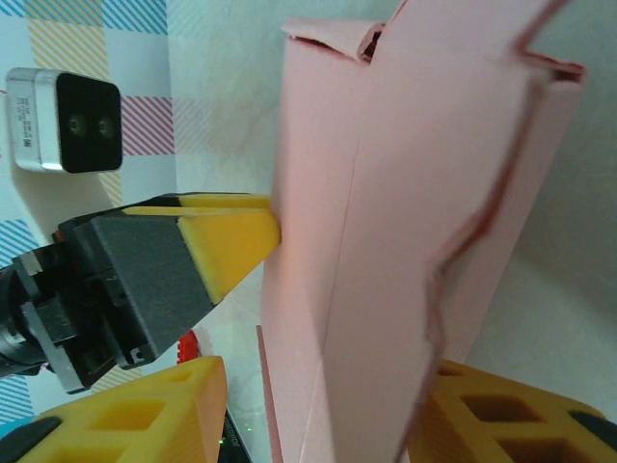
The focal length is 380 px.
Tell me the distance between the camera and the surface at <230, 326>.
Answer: around 0.403 metres
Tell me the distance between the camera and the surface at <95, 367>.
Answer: around 0.153 metres
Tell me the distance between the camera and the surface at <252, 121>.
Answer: around 0.285 metres
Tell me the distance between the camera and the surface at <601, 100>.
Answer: around 0.092 metres
